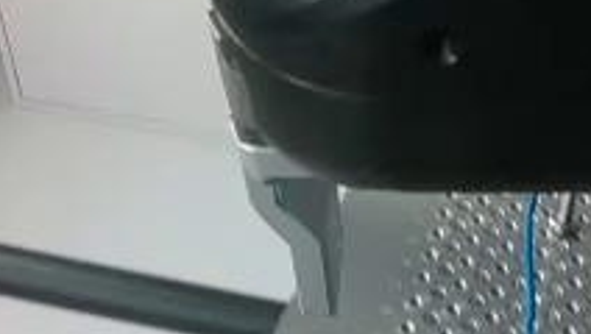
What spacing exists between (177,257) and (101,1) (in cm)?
53.5

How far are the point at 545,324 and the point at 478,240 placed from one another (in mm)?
73

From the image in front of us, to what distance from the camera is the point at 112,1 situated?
1.738 metres

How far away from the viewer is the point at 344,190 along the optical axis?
515mm

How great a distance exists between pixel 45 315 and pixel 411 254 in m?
1.139

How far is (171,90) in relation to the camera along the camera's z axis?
71.34 inches

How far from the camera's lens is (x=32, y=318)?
1475 mm

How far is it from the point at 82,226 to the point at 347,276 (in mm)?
1266

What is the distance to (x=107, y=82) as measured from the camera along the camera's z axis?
6.094ft

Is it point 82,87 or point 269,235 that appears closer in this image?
point 269,235

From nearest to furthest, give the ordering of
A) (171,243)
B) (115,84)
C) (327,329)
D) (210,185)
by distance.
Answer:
(327,329) < (171,243) < (210,185) < (115,84)

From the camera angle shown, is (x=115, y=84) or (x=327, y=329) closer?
(x=327, y=329)

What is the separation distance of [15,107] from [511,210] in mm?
1672

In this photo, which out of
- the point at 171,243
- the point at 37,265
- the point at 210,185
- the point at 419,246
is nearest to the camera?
the point at 419,246

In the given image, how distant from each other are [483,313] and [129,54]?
1466 mm

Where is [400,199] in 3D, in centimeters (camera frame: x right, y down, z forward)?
(6.2, 1.9, 50.9)

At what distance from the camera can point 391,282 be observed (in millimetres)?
445

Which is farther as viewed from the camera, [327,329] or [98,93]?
[98,93]

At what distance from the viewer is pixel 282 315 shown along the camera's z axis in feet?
1.399

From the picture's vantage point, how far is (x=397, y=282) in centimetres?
44.5

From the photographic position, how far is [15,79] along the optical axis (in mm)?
1944

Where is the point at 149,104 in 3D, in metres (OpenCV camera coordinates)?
(-0.300, -0.128, 1.855)

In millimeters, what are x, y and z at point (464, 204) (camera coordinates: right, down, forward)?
(101, 22, 503)
